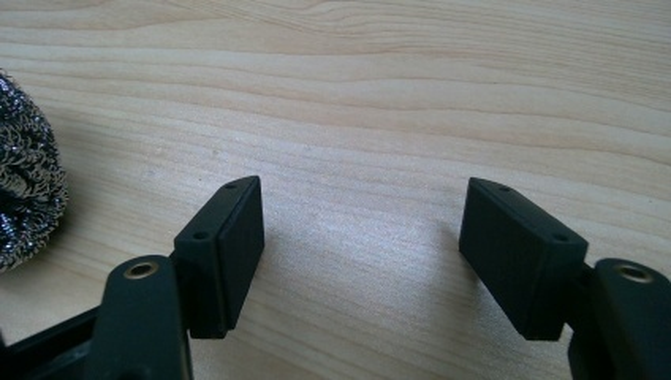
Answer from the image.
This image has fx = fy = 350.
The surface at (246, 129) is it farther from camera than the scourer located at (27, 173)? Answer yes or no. Yes
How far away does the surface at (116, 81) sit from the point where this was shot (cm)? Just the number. 13.9
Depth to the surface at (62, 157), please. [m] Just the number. 0.121
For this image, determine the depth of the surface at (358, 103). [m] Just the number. 0.133
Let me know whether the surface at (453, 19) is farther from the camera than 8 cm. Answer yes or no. Yes
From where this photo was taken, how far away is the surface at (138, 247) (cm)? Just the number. 10.4
